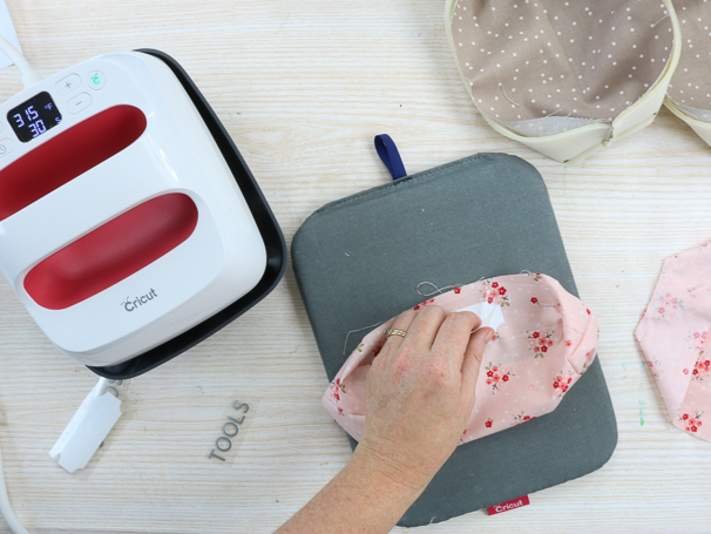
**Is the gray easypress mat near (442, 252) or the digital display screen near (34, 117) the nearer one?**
The closer one is the digital display screen.

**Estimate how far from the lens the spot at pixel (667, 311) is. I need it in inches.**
About 20 in from the camera.

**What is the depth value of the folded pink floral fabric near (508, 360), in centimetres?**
Approximately 46 cm.

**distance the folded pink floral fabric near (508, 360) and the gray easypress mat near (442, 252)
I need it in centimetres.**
Roughly 10 cm in a straight line.

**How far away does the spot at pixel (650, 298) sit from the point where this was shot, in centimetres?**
Roughly 50 cm.

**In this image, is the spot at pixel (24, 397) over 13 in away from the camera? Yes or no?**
yes

